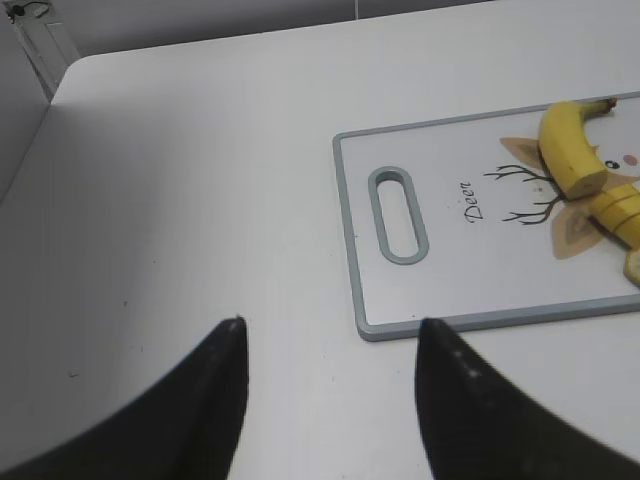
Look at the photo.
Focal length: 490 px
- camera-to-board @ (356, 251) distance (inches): 16.0
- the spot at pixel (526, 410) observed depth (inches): 3.1
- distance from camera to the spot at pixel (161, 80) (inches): 23.3
